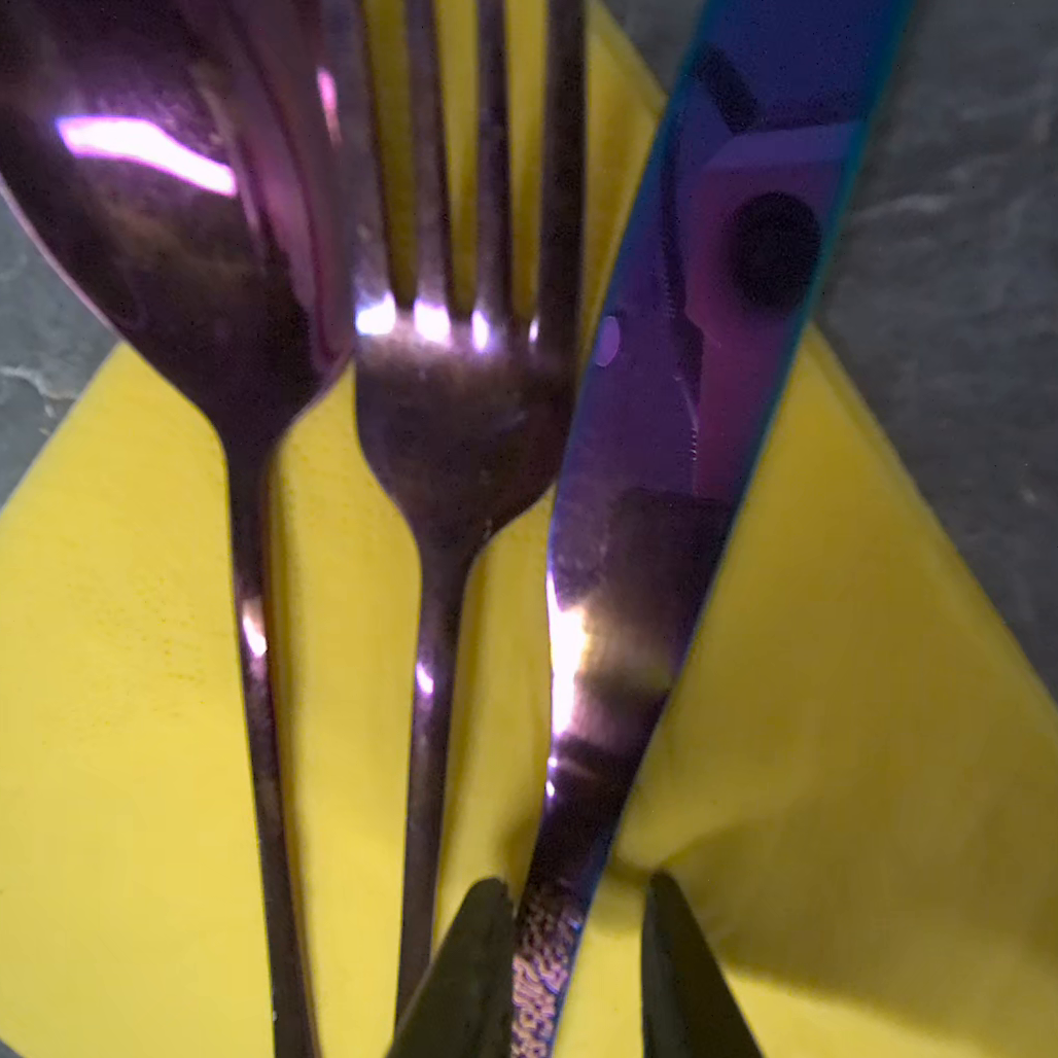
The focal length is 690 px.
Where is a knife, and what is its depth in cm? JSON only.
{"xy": [754, 154], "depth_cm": 6.2}
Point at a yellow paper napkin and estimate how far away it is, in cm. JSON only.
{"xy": [981, 986], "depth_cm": 8.6}
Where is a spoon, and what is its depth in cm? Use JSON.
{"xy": [137, 99], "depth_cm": 6.3}
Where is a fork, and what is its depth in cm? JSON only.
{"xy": [460, 377], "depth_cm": 7.2}
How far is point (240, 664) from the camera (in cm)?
9.5
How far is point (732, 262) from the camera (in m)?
0.065
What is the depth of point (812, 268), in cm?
6.4
